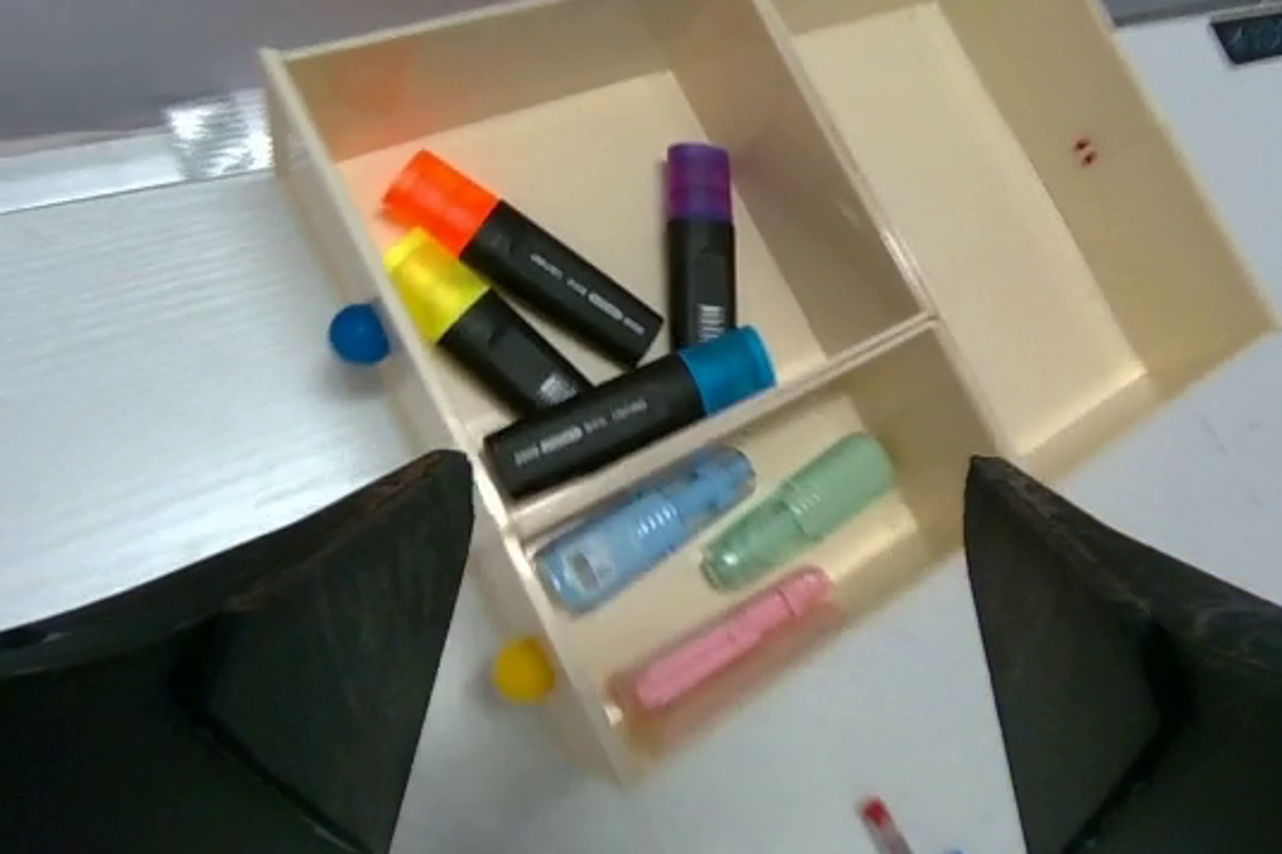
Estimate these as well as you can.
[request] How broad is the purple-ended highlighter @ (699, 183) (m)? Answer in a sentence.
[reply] The width across the purple-ended highlighter @ (699, 183) works out to 0.025 metres.
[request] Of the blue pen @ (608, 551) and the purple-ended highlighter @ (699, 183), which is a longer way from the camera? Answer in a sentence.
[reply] Comparing the purple-ended highlighter @ (699, 183) and the blue pen @ (608, 551), the more distant object is the purple-ended highlighter.
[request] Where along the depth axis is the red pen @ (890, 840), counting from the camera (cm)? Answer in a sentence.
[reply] The distance from the camera to the red pen @ (890, 840) is 34.2 centimetres.
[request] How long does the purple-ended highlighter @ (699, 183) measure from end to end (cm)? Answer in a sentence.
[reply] The length of the purple-ended highlighter @ (699, 183) is about 7.8 centimetres.
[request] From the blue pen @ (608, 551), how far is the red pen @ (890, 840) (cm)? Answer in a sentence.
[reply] The estimated distance from the red pen @ (890, 840) to the blue pen @ (608, 551) is 15.2 centimetres.
